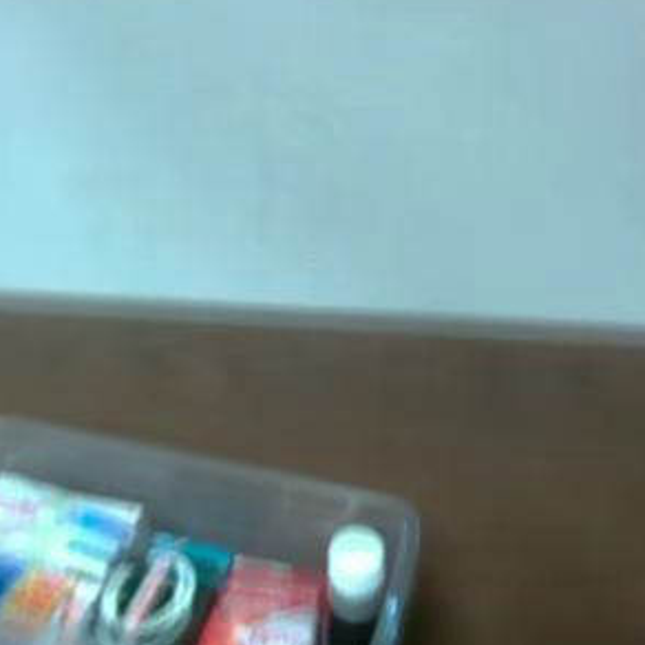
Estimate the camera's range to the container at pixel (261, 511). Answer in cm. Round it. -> 46 cm
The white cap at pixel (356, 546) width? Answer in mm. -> 28 mm
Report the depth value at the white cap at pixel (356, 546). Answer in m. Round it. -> 0.37 m
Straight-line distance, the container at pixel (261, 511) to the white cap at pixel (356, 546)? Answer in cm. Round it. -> 11 cm
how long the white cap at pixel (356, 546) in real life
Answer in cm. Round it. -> 5 cm
